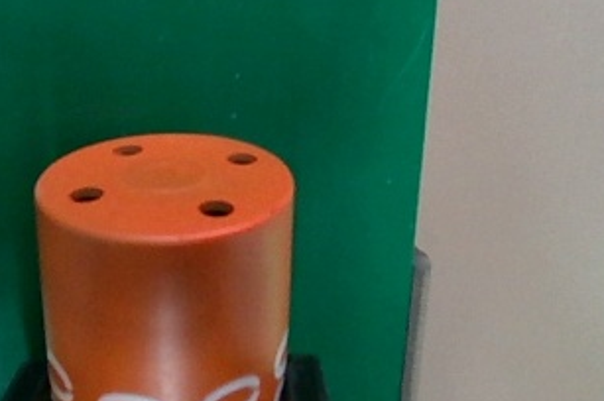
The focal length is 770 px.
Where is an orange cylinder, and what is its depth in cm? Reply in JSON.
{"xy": [162, 229], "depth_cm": 11.9}
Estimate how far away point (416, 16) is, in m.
0.17
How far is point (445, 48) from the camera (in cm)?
26.5
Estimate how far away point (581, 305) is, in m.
0.31
